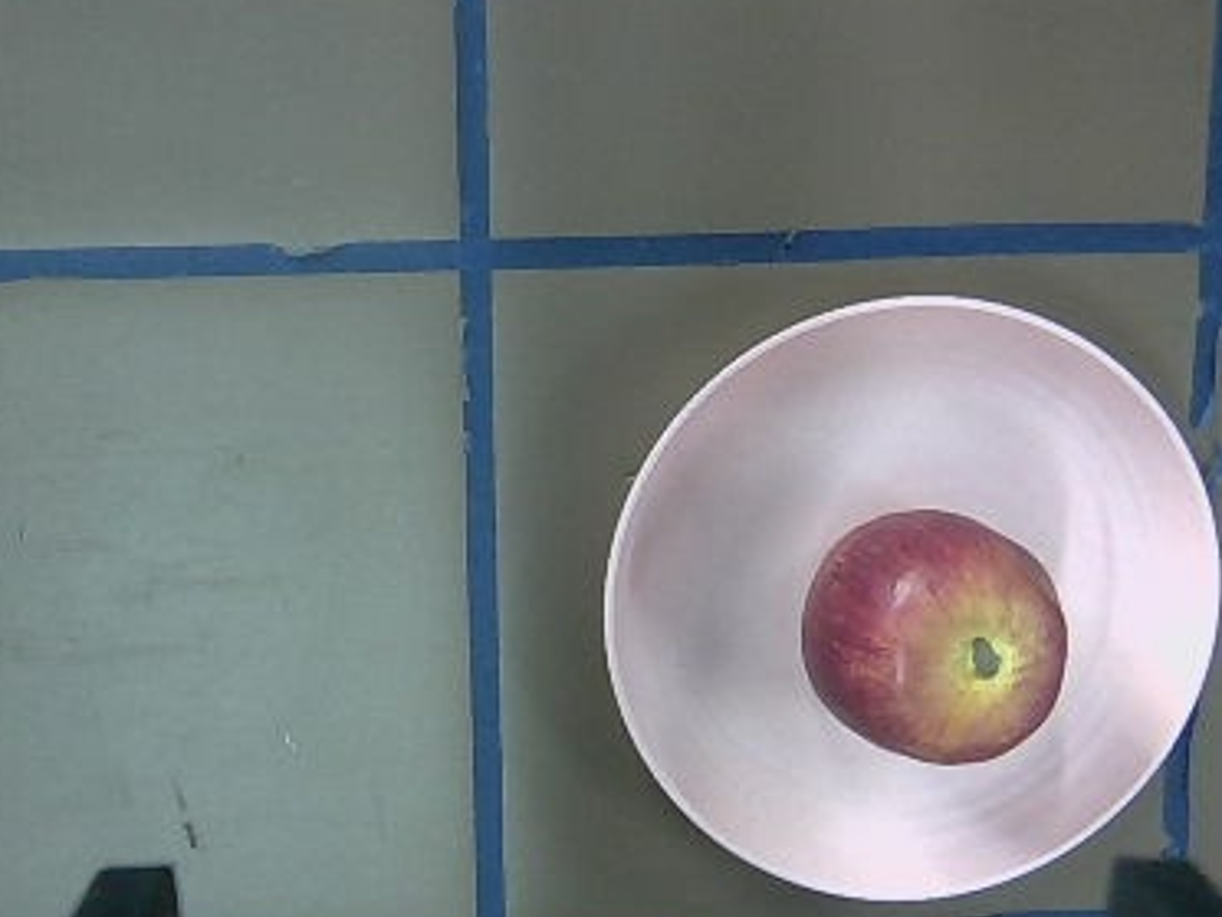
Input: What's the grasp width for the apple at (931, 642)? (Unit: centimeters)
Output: 7.6
